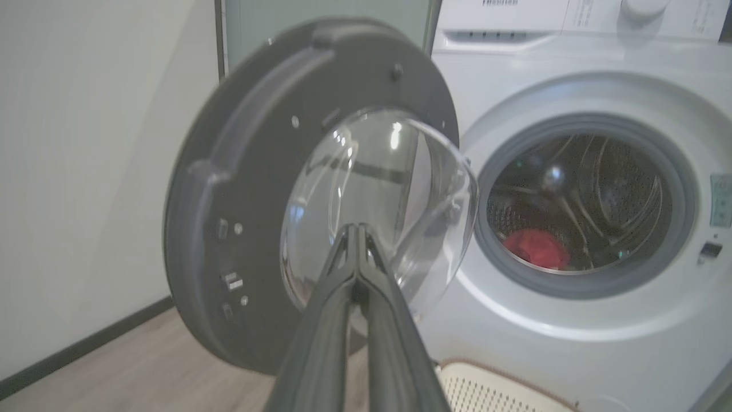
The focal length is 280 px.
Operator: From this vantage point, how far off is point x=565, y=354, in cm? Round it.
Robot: 55 cm
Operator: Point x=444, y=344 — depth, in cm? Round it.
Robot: 69 cm
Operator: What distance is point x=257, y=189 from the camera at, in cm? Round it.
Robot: 24 cm
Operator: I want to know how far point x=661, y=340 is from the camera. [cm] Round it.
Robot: 45 cm
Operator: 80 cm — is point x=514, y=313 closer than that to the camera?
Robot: yes
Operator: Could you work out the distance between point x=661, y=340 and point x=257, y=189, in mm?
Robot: 690 mm
